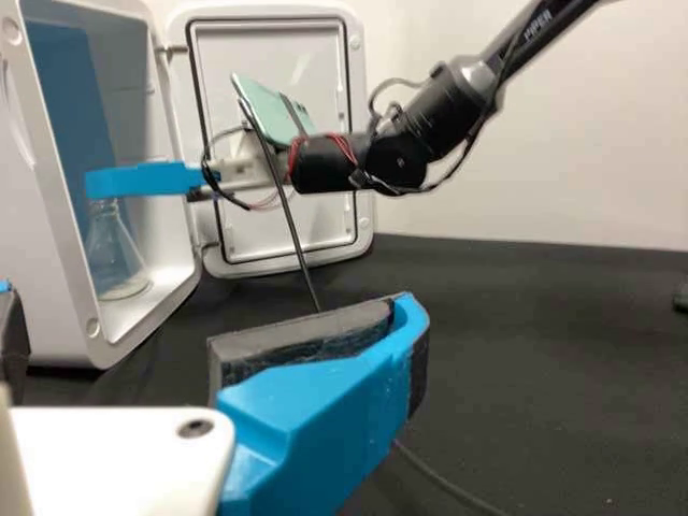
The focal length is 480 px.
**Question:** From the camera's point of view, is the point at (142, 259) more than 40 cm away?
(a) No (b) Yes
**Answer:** b

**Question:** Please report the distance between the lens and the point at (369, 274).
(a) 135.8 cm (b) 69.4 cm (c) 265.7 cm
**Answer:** b

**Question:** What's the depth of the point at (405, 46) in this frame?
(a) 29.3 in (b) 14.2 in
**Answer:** a

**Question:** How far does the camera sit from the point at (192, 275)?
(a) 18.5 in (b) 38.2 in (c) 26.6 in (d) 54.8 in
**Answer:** c

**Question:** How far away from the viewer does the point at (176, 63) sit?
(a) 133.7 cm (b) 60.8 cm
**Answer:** b

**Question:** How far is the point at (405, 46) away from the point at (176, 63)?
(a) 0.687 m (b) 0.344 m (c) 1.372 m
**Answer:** b

